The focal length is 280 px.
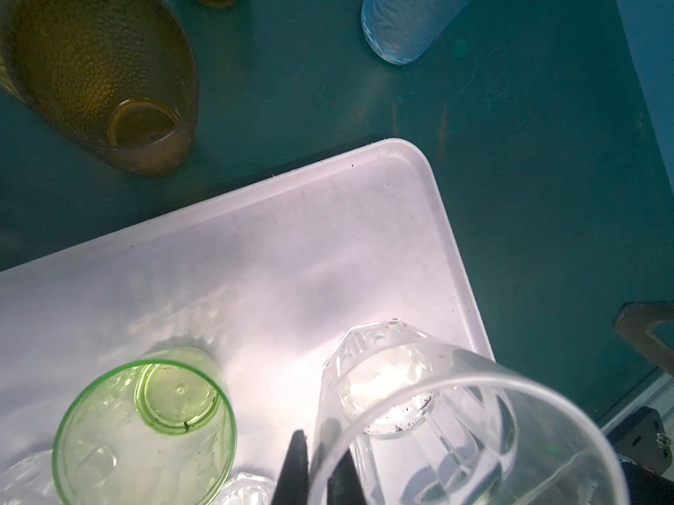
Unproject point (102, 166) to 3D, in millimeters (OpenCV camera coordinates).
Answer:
(-156, -53, 178)

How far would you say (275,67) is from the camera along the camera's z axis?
222 mm

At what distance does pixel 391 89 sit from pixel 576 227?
0.802 ft

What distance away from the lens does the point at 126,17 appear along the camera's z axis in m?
0.12

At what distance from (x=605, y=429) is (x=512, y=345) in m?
0.16

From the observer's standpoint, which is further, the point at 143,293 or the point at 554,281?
the point at 554,281

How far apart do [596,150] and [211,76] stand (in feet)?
1.31

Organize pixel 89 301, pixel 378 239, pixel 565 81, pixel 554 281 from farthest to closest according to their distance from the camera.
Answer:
pixel 565 81, pixel 554 281, pixel 378 239, pixel 89 301

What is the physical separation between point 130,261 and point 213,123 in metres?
0.11

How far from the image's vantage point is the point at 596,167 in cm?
34.2

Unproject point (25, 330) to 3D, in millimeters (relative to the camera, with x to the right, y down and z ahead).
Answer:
(-192, 45, 155)

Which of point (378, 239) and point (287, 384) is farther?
point (378, 239)

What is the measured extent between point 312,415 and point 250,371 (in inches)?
2.35

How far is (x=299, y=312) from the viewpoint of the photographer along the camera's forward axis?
0.707 ft

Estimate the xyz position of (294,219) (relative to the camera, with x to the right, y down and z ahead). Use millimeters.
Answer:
(-34, -23, 218)

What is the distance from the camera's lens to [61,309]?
0.16m

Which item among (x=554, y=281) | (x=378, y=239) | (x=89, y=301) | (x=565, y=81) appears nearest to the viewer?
(x=89, y=301)

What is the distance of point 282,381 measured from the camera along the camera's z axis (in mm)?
208

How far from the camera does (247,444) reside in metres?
0.20

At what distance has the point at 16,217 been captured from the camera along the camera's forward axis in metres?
0.16

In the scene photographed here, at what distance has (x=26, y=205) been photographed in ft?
0.53

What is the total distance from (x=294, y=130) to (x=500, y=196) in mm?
207
